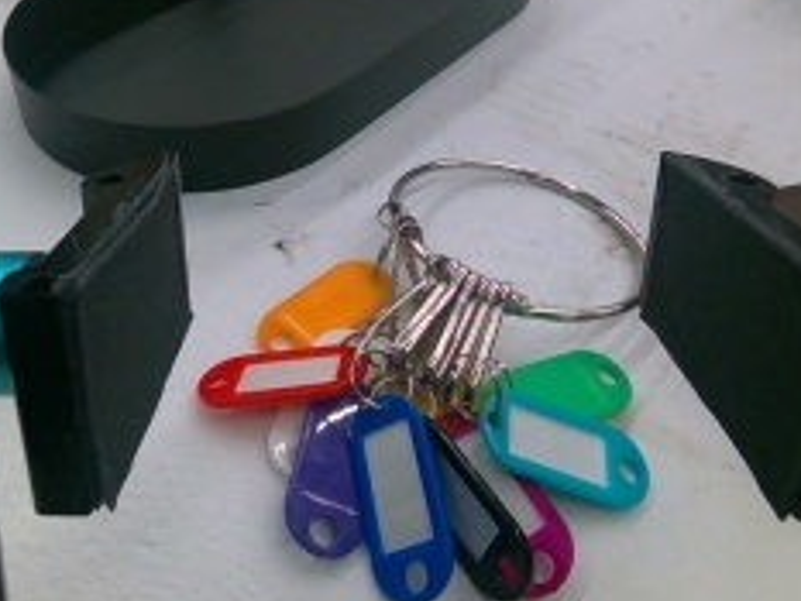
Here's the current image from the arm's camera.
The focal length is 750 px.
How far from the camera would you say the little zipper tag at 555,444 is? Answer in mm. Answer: Approx. 193 millimetres.
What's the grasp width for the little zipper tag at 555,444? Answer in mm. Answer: Approx. 21 millimetres.
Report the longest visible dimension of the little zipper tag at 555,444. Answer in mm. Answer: Approx. 45 millimetres.
